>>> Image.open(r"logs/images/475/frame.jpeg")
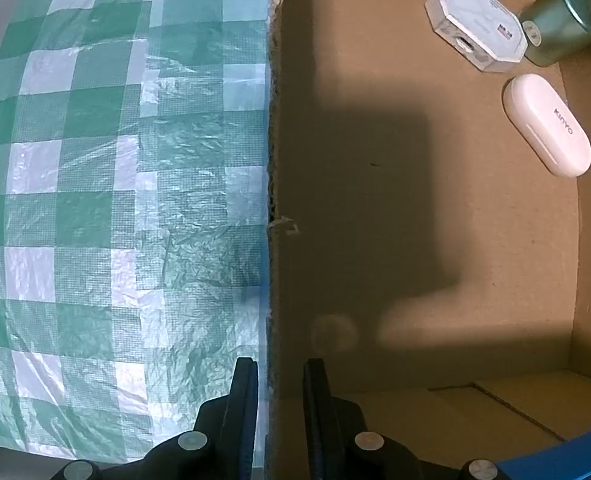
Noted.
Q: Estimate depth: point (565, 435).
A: 4.6 inches
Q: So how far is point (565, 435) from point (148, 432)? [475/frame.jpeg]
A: 8.2 inches
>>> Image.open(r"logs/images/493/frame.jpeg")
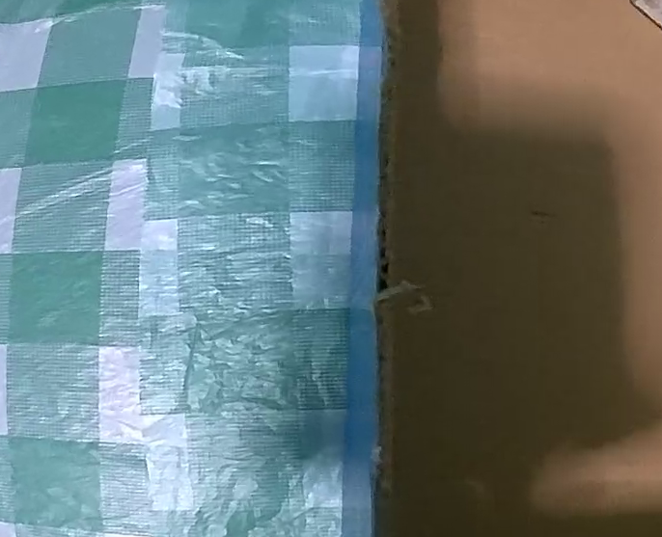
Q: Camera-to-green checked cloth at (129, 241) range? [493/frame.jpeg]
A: 6.9 inches
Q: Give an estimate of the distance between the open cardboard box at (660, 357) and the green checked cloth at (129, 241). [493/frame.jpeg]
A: 6.8 inches
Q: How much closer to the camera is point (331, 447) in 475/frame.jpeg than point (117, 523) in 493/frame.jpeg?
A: 3.5 inches
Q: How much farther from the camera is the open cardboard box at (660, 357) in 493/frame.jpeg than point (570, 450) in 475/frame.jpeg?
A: 2.9 inches
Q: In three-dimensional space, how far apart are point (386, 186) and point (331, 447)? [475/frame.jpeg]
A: 5.6 inches
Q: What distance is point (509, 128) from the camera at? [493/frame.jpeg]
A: 7.2 inches
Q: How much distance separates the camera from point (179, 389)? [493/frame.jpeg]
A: 6.6 inches
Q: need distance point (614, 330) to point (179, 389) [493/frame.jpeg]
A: 5.4 inches
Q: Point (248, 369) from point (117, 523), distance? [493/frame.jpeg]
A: 2.5 inches
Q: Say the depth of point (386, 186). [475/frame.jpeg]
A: 7.5 inches
